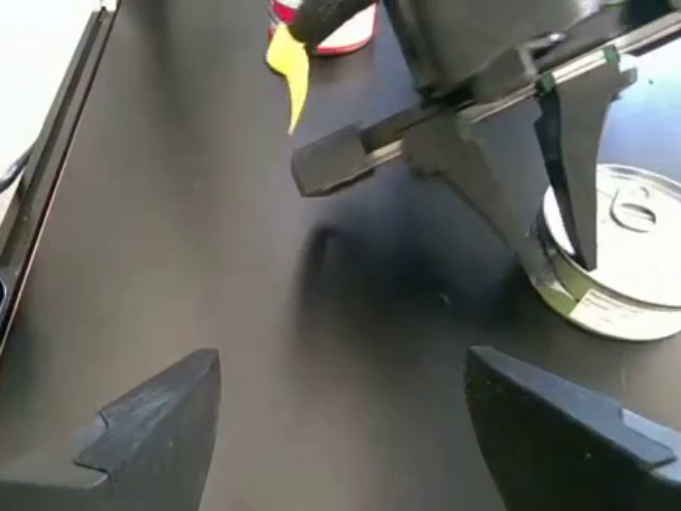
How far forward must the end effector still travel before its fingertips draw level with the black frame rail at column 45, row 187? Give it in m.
0.194m
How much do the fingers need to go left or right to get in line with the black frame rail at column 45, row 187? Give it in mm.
159mm to the left
